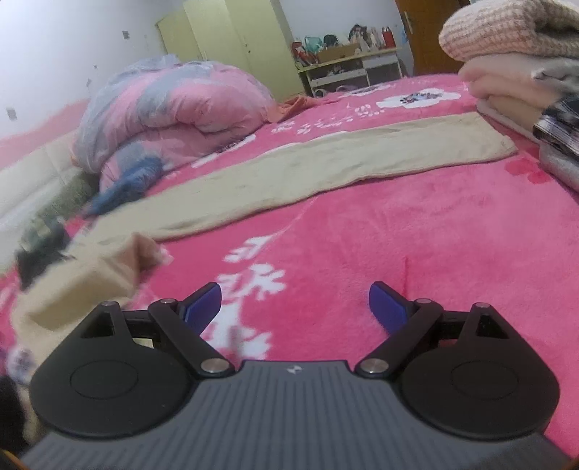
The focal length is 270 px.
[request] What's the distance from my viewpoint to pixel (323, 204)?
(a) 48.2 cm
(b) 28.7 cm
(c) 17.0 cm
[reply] (b) 28.7 cm
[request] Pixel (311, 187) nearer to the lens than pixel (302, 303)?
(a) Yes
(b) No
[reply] (b) No
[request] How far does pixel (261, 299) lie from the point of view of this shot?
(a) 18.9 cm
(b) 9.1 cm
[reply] (a) 18.9 cm
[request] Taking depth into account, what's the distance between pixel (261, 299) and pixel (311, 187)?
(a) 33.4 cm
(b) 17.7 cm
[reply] (b) 17.7 cm
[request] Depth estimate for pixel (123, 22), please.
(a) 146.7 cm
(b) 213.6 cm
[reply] (a) 146.7 cm
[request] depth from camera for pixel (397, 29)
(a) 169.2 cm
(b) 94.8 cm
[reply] (a) 169.2 cm
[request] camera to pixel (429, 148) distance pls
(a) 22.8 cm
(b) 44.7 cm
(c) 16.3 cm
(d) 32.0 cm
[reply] (d) 32.0 cm
